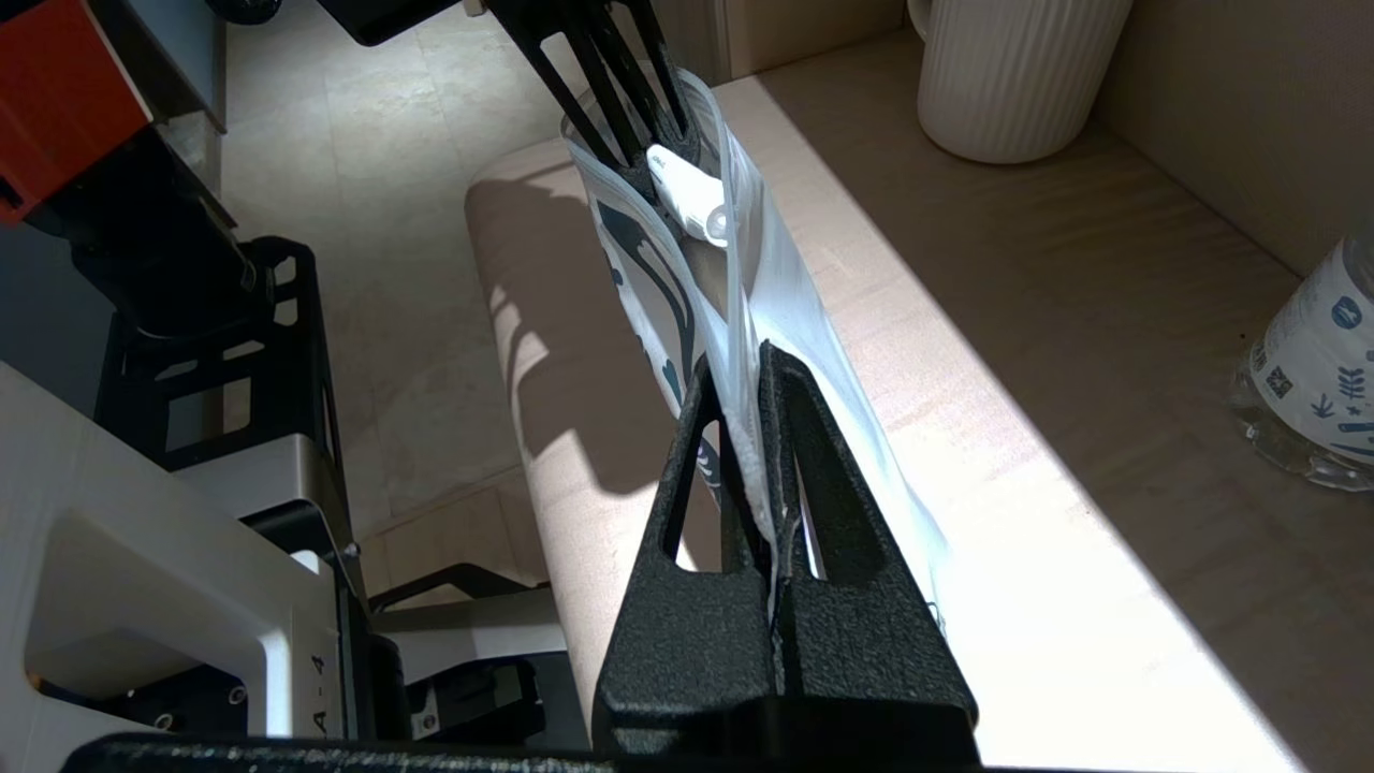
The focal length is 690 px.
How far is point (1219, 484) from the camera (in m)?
0.259
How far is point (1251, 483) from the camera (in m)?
0.258
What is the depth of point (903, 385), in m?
0.305
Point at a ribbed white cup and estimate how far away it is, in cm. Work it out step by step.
Pixel: (1016, 75)
Edge pixels: (919, 82), (1101, 82)
Size in the image = 1101 - 919 = 182 px
Real size ~ 8.9 cm
Distance = focal length * real size / size in the image = 690 * 8.9 / 182 = 33.7 cm
